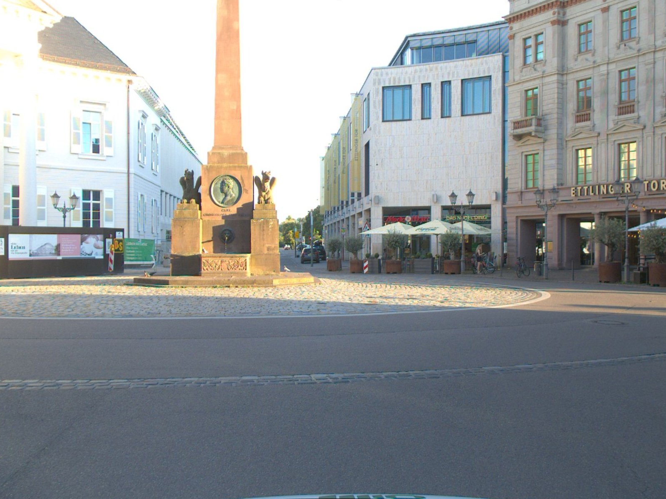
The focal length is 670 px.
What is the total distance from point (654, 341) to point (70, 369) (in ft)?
29.2

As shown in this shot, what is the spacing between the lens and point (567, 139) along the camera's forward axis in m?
41.8

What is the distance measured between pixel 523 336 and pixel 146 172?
46187 mm

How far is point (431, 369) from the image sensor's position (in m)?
8.38

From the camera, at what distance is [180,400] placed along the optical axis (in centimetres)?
664

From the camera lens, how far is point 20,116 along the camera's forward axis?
44134 millimetres

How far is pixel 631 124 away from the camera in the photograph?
38.2 metres

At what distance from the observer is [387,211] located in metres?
55.6

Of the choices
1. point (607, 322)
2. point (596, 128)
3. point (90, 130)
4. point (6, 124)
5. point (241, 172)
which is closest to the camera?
point (607, 322)

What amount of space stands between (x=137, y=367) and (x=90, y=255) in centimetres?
3065

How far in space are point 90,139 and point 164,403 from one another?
44361 mm

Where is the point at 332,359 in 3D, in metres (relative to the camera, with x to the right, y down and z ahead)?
(0.00, 1.40, 8.94)

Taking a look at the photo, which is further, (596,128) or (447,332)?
(596,128)

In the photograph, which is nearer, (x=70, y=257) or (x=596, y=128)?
(x=70, y=257)

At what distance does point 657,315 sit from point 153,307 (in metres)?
11.3

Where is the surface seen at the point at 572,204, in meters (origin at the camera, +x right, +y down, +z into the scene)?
(14.56, -2.61, 40.81)

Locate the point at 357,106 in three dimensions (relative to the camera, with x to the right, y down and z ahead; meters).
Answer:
(2.05, -11.25, 55.28)

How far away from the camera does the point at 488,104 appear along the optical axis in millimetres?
46251

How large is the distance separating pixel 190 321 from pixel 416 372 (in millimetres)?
5972

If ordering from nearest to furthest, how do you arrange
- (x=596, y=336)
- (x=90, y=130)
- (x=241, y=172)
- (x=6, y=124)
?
(x=596, y=336), (x=241, y=172), (x=6, y=124), (x=90, y=130)

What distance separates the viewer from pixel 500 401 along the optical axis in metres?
6.72

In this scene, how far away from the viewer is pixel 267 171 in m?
23.6

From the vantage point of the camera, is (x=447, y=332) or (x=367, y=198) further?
(x=367, y=198)
